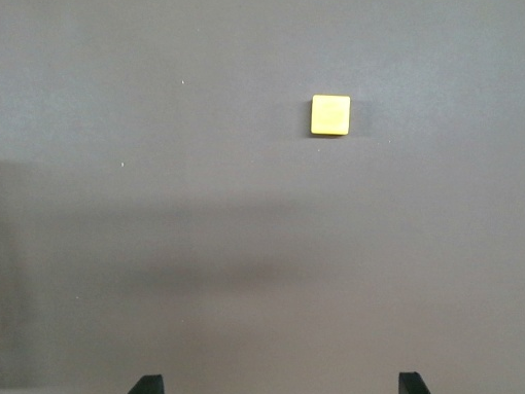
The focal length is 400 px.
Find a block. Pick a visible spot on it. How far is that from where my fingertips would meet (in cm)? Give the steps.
Where the fingertips would meet: pixel (282, 380), depth ≈ 16.4 cm
Block: pixel (329, 119), depth ≈ 54.4 cm
Ahead = object depth − fingertip depth = 54.4 − 16.4 = 38.0 cm
Right of the fingertips ≈ 4.0 cm
Down from the fingertips ≈ -21.7 cm
Distance = √(ahead² + right² + down²) = √(38.0² + 4.0² + (-21.7)²) = 43.9 cm
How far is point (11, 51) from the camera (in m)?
0.572
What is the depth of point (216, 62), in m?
0.568
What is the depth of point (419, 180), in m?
0.598
